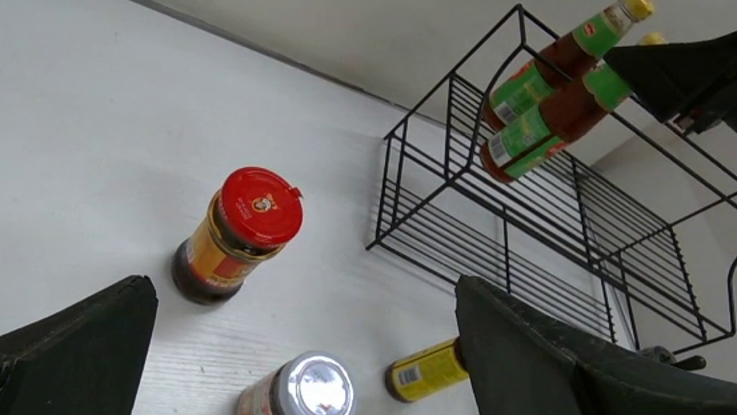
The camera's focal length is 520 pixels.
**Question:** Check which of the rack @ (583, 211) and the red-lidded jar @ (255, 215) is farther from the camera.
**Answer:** The rack is farther.

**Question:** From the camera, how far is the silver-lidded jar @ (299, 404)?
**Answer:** The depth is 36.6 centimetres.

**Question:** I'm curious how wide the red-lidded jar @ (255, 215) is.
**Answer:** Looks like 5.3 centimetres.

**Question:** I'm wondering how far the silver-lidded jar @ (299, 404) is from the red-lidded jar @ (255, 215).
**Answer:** My estimate is 13.7 centimetres.

